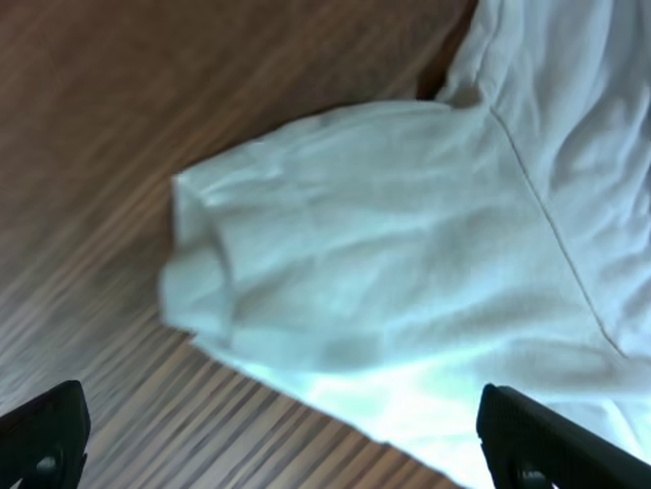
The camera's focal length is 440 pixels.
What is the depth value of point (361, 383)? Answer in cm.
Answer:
Approx. 13.6 centimetres
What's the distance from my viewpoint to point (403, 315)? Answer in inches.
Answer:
Approx. 5.3 inches
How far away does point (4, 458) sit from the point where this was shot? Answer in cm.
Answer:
Approx. 6.2 centimetres
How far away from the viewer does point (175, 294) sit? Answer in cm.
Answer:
Approx. 12.0 centimetres
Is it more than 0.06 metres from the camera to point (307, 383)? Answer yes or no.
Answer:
Yes
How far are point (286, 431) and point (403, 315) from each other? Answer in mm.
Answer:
Approx. 50 millimetres
